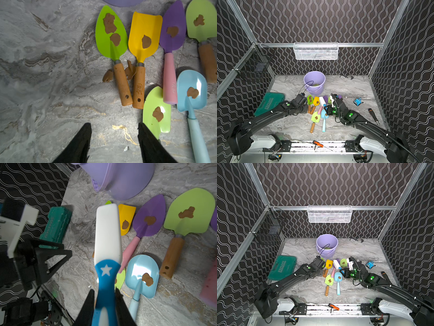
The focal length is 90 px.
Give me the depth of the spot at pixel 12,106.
around 214 millimeters
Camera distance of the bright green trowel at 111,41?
around 207 millimeters
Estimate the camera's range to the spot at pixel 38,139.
around 212 millimeters
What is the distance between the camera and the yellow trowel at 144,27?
around 196 millimeters
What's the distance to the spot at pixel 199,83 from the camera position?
around 191 millimeters
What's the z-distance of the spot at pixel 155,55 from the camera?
around 206 millimeters
